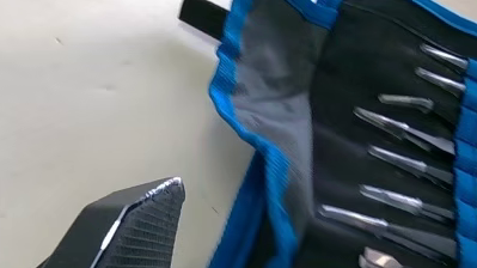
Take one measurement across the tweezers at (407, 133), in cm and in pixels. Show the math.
Real size ≈ 4.6 cm
Opposite edges: (355, 114), (453, 151)
Size in the image = sqrt((453 - 355)^2 + (151 - 114)^2) = 105 px
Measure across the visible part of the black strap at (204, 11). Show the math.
Real size ≈ 1.4 cm
Opposite edges: (196, 28), (210, 1)
Size in the image = sqrt((210 - 196)^2 + (28 - 1)^2) = 30 px
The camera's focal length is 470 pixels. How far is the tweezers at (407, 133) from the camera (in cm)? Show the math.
Depth = focal length * real size / size in the image = 470 * 4.6 / 105 = 20.6 cm
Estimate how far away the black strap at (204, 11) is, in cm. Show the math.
Depth = focal length * real size / size in the image = 470 * 1.4 / 30 = 21.9 cm
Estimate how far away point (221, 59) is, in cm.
16.7
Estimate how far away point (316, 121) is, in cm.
19.2
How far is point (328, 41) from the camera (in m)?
0.213
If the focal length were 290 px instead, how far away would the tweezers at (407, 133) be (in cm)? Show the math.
Depth = focal length * real size / size in the image = 290 * 4.6 / 105 = 12.7 cm
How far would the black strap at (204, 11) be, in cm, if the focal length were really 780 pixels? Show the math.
Depth = focal length * real size / size in the image = 780 * 1.4 / 30 = 36.4 cm
